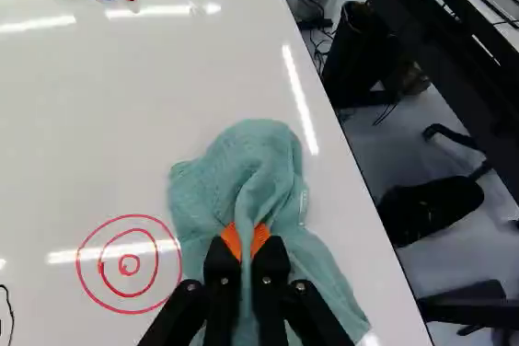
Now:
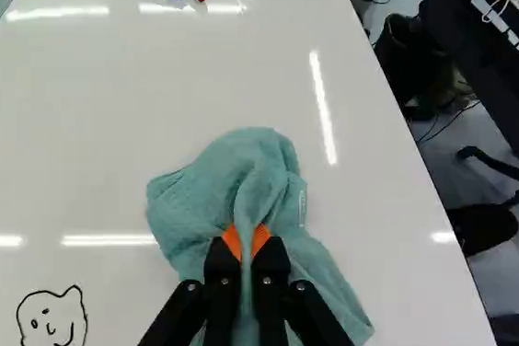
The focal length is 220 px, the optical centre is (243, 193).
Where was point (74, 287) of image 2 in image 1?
[0, 287]
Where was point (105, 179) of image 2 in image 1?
[30, 181]
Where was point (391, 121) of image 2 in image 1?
[315, 99]
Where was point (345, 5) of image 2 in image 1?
out of view
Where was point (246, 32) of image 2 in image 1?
[176, 26]
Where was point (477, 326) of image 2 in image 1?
[394, 284]
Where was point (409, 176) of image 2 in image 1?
[331, 150]
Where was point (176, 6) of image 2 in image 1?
[106, 7]
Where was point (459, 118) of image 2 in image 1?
[423, 98]
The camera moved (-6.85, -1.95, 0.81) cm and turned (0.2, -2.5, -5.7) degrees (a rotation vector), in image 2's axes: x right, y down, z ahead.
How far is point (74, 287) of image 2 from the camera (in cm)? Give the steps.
Same point in image 1: (0, 287)
Lens distortion: too large to triangulate
Depth by eye ≈ 19.3 cm
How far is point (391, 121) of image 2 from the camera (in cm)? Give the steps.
Same point in image 1: (315, 99)
Lens distortion: small
Without the rotation = (315, 99) rotated by (-0.2, 2.5, 5.7) degrees = (335, 107)
Disparity in x = 335 − 391 = -56 px
Pixels from centre = 335 − 243 = 92 px
Depth = (focal length × move right − pixels from centre × move ahead) ÷ disparity = (220 × (-6.85) − 92 × 0.81) ÷ (-56) = (-1507 − 74.52) ÷ (-56) = -1581.52 ÷ (-56) = 28.2 cm
